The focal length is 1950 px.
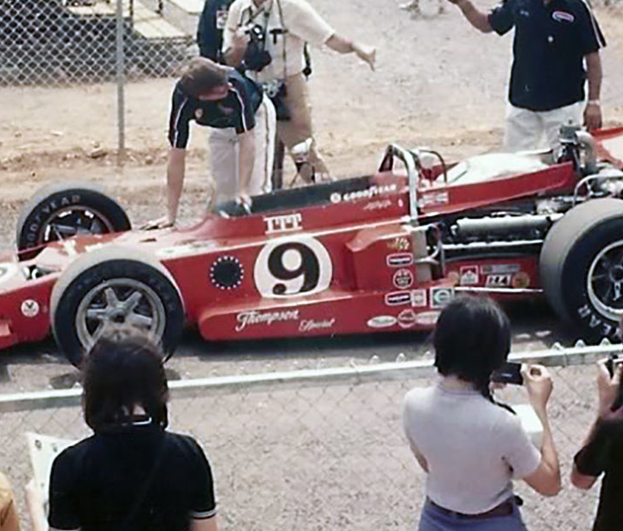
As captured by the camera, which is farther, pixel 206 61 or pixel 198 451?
pixel 206 61

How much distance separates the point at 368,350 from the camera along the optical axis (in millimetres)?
10287

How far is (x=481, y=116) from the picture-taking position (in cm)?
1610

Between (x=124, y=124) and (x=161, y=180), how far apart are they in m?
1.30

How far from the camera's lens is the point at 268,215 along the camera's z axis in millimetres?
10157

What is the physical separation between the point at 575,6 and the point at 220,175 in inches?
91.5

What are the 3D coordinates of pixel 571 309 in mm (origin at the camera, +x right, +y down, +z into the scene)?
(1330, 223, 9930)

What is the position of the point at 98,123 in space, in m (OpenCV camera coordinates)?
(-1.72, -1.15, 15.78)

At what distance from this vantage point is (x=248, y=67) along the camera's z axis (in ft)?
39.4

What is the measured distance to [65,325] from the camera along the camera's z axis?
374 inches

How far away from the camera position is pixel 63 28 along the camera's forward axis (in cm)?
1776

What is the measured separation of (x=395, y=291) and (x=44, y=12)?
28.3 feet

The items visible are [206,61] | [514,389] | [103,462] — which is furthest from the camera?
[206,61]

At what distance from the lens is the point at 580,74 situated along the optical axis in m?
11.6

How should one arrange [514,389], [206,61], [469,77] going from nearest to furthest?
[514,389]
[206,61]
[469,77]

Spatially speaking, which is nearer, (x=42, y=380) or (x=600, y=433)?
(x=600, y=433)

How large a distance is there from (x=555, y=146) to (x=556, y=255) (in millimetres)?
984

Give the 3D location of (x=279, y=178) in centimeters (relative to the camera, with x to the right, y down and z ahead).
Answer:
(-20, -55, 1225)

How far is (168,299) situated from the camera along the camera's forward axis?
961 cm

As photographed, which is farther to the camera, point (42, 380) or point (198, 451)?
point (42, 380)

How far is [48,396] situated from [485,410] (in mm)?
1276

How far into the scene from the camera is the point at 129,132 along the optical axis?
15.5 metres

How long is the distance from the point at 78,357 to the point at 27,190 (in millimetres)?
4472
